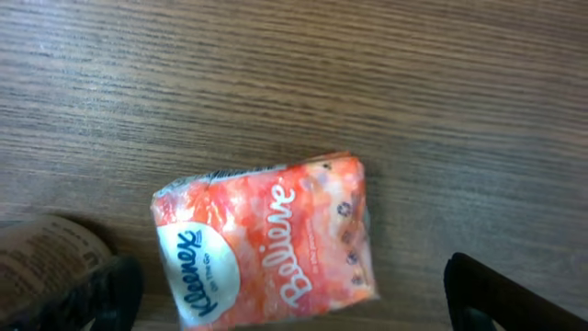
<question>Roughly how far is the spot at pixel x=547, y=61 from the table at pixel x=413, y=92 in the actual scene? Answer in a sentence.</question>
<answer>The estimated distance from the table at pixel x=413, y=92 to the spot at pixel x=547, y=61 is 6.1 cm.</answer>
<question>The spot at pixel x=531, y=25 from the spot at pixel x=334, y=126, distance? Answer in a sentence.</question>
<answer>Going straight from the spot at pixel x=531, y=25 to the spot at pixel x=334, y=126 covers 9.6 cm.</answer>
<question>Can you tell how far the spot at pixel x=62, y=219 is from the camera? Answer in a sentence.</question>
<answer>The camera is separated from the spot at pixel x=62, y=219 by 12.0 cm.</answer>
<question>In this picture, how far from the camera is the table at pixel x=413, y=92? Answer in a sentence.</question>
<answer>The table at pixel x=413, y=92 has a depth from the camera of 12.7 cm.</answer>
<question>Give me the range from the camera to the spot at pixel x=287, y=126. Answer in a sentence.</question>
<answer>The depth at the spot at pixel x=287, y=126 is 12.6 cm.</answer>
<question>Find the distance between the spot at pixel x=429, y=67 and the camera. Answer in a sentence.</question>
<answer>Seen from the camera, the spot at pixel x=429, y=67 lies at a depth of 12.7 cm.</answer>
